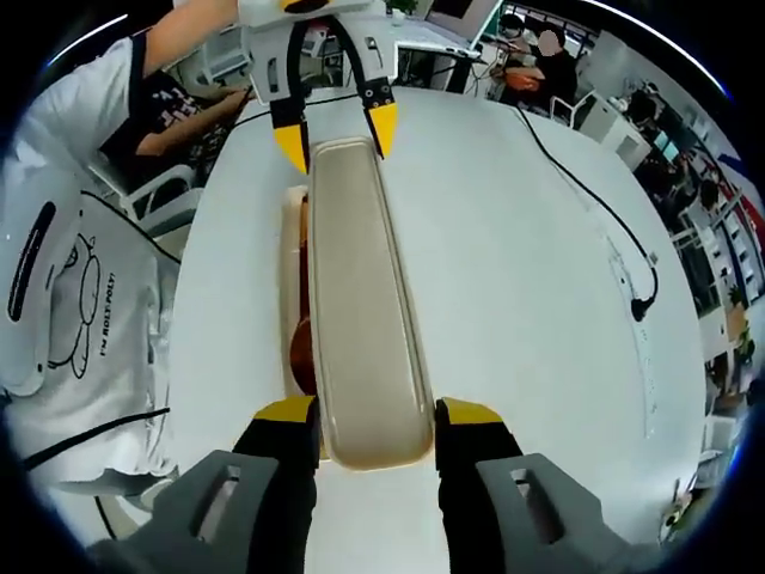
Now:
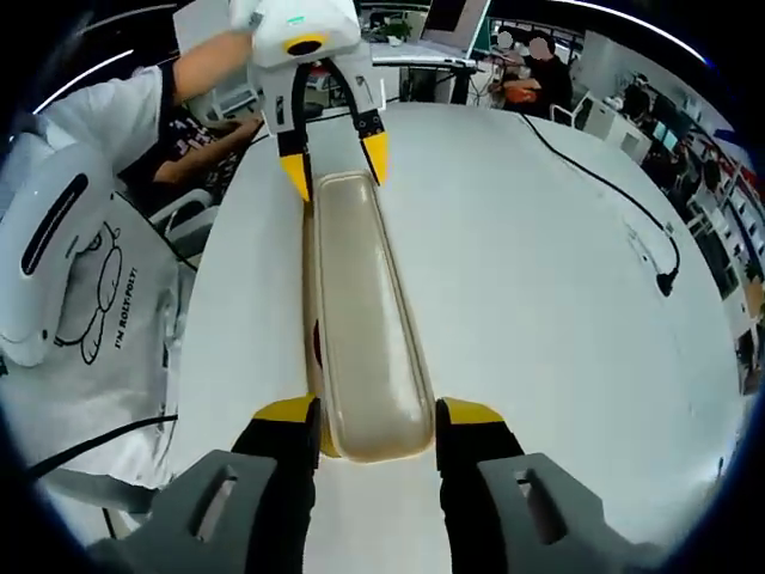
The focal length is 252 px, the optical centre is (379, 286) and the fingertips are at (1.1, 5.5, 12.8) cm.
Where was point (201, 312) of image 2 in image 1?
[186, 313]
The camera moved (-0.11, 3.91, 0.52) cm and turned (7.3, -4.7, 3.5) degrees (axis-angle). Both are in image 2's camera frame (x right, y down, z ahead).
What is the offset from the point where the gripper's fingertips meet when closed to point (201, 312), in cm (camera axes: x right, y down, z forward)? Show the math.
In image 1: (186, 313)
Lens distortion: too large to triangulate
Depth ≈ 18.8 cm
Right of the camera ≈ -16.3 cm
Down from the camera ≈ 2.4 cm
Offset = (right, down, depth) - fingertips = (-16.3, 2.4, 18.8) - (1.1, 5.5, 12.8) = (-17.4, -3.1, 6.0) cm
Would the fingertips close on that exact spot? no
